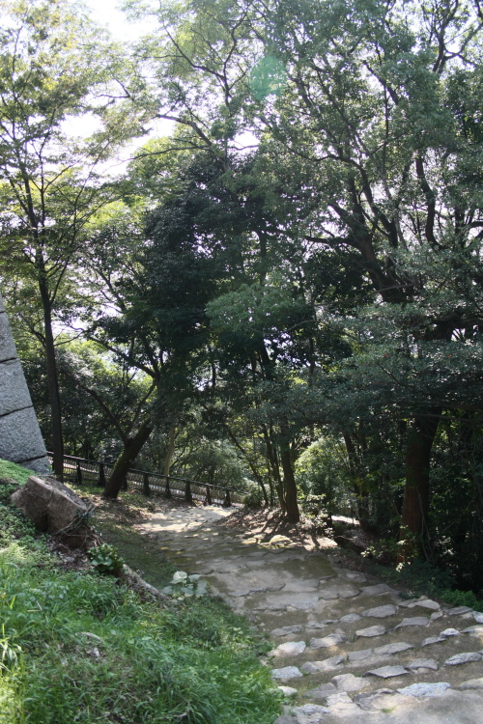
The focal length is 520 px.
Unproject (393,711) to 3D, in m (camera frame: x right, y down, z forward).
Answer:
(1.03, 2.38, 3.51)

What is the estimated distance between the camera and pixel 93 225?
11414 millimetres

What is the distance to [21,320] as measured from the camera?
13398 mm

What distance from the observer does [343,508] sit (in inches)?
426

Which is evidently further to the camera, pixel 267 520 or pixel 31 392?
pixel 31 392

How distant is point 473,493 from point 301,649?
3.98m

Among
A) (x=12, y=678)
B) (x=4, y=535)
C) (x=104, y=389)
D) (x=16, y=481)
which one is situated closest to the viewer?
(x=12, y=678)

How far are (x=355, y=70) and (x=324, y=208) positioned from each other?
6.85ft

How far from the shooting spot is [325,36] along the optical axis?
7578 mm

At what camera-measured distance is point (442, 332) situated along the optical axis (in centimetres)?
742

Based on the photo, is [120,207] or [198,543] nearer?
[198,543]

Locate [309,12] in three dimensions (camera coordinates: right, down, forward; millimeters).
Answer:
(1012, -5203, 7680)

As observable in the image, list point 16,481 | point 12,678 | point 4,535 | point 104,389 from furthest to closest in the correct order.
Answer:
1. point 104,389
2. point 16,481
3. point 4,535
4. point 12,678

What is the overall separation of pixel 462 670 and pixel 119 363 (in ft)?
39.8

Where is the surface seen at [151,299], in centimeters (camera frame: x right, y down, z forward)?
(-192, -133, 1101)

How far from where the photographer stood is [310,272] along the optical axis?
9367 mm

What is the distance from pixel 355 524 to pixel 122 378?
8522 millimetres

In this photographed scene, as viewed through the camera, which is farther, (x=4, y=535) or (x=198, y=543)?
(x=198, y=543)

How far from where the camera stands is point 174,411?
38.2ft

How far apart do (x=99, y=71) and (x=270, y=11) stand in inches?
143

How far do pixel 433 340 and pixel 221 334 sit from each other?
14.1 feet

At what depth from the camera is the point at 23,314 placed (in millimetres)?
12953

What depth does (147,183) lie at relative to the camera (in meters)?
10.9
